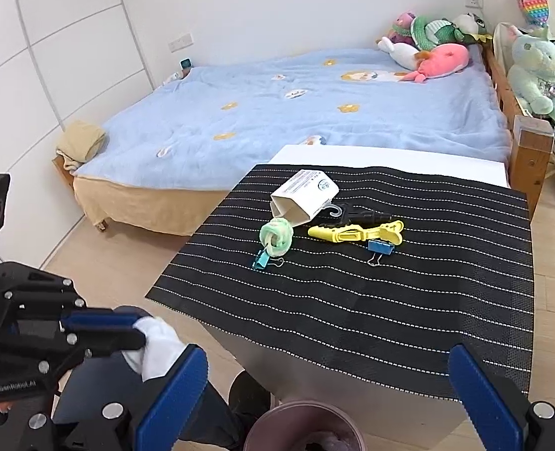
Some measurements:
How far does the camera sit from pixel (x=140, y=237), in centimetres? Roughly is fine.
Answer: 142 cm
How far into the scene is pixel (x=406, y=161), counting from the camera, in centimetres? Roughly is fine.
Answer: 43 cm
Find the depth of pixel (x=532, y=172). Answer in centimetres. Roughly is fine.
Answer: 36 cm
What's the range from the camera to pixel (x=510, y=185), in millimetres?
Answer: 395 mm
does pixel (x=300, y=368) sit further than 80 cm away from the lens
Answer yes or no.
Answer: no
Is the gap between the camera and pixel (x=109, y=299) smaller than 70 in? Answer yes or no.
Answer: yes
